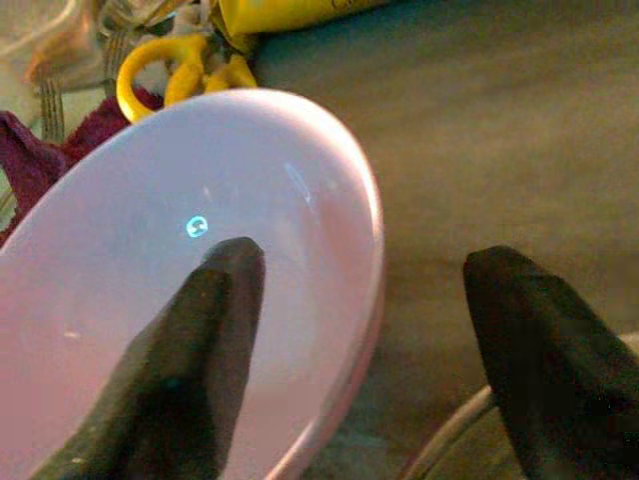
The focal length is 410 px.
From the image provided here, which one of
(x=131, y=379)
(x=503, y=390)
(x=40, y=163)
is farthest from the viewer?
(x=40, y=163)

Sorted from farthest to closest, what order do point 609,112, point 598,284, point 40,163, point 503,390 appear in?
point 40,163 → point 609,112 → point 598,284 → point 503,390

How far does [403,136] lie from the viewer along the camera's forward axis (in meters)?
0.189

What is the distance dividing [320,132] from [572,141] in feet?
0.355

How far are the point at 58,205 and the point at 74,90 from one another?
0.694 feet

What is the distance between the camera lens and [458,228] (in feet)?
0.506

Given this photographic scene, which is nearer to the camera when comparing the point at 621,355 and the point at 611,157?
the point at 621,355

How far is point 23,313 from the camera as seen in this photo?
0.151 metres

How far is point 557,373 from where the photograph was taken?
0.062 metres

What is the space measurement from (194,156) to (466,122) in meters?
0.118

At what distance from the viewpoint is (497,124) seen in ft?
0.570

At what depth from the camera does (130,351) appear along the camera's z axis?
0.207 ft

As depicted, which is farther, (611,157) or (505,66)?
(505,66)

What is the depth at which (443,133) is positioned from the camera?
7.12 inches

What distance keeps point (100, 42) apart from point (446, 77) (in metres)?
0.319

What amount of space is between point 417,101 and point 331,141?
4.11 inches

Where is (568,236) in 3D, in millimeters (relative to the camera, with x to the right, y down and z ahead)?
(86, 0, 139)

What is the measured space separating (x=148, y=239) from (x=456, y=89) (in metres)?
0.155

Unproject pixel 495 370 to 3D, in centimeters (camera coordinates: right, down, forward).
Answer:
(3.6, 2.8, 8.3)

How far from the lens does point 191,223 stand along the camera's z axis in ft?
0.537

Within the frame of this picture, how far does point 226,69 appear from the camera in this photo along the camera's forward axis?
0.779 ft

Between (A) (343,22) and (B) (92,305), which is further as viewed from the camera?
(A) (343,22)

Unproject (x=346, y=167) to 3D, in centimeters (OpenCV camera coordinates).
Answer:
(0.7, -1.8, 10.8)
